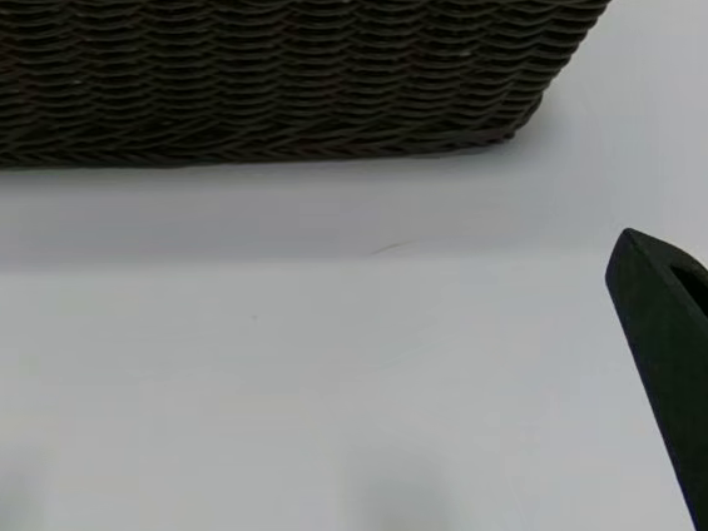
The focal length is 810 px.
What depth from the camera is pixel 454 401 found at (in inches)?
9.43

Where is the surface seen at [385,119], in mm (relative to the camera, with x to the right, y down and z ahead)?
(10, -54, 305)

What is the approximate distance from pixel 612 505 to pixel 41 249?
19.3 cm

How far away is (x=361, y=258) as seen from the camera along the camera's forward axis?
0.28 metres

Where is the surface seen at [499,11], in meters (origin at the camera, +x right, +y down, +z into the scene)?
(0.045, -0.080, 0.270)

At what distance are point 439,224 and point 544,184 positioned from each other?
0.05m

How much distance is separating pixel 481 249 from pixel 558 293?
30mm

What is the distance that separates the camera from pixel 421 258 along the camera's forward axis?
0.933 ft

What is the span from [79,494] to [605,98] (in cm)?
28.0

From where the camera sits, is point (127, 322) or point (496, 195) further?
point (496, 195)

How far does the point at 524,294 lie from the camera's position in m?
0.28

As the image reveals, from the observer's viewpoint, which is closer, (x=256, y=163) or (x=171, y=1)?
(x=171, y=1)

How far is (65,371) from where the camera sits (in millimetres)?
231

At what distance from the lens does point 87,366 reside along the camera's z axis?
234mm

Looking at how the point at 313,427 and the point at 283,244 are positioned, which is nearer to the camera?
the point at 313,427

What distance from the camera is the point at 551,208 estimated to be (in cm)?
31.1

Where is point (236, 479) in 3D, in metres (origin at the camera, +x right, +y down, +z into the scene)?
(-0.032, 0.057, 0.212)

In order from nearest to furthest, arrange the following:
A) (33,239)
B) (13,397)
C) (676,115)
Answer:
(13,397) → (33,239) → (676,115)

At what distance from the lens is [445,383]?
0.800ft

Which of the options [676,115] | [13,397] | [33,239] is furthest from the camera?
[676,115]

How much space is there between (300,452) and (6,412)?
3.33 inches

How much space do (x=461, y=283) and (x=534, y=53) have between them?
0.08 m

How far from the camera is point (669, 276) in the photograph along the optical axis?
125mm
